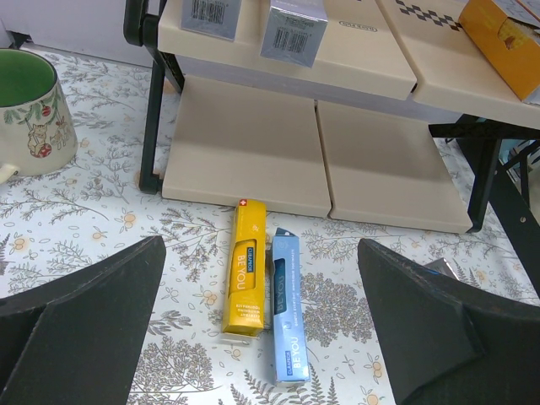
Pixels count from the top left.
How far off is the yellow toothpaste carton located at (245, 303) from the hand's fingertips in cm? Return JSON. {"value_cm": 22}
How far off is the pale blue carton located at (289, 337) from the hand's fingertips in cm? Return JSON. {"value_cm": 22}
